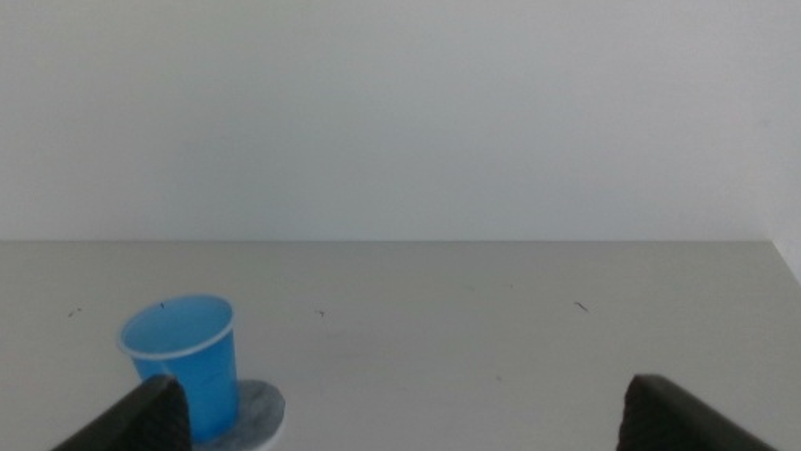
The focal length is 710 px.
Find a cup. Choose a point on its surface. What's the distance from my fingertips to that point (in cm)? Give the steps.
Where the fingertips would meet: at (409, 420), depth ≈ 11.9 cm
Cup: at (175, 339), depth ≈ 43.7 cm
Forward = object depth - fingertip depth = 43.7 - 11.9 = 31.8 cm
Right of the fingertips ≈ -12.5 cm
Down from the fingertips ≈ 3.5 cm
Straight-line distance = √(forward² + right² + down²) = √(31.8² + (-12.5)² + 3.5²) = 34.3 cm
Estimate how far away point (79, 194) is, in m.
0.71
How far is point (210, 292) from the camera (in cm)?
62.7
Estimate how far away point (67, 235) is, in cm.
73.5
